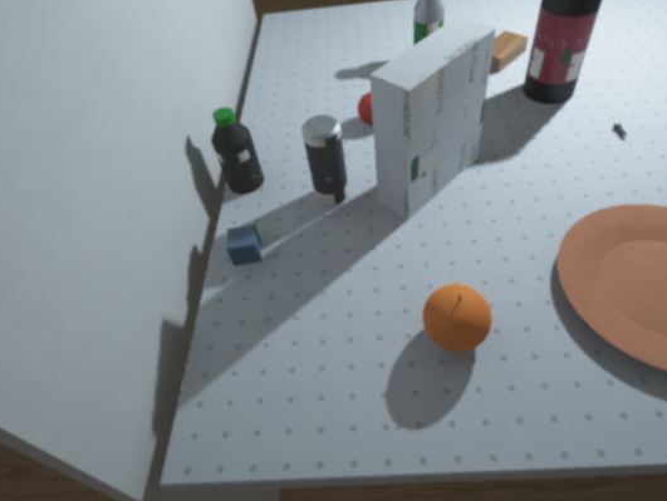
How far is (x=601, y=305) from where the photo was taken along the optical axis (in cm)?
55.0

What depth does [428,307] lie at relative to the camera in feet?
1.716

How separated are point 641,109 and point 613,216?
0.284 metres

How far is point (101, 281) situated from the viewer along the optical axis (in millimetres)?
453

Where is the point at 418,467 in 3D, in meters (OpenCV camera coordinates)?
(0.085, 0.216, 0.476)

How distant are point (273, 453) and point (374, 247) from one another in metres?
0.292

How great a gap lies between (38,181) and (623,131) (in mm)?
795

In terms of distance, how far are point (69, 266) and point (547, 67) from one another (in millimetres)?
755

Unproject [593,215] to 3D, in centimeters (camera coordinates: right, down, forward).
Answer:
(35.1, -4.8, 62.4)

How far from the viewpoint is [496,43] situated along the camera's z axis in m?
0.902

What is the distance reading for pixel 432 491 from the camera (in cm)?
106.6

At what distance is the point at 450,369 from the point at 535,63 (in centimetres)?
55.6

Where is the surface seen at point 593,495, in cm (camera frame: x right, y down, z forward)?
(56.0, 52.6, 102.3)

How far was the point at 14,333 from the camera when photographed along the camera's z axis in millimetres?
345

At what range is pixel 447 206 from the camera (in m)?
0.689

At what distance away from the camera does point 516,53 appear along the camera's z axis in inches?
35.54

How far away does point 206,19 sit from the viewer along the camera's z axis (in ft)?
2.635
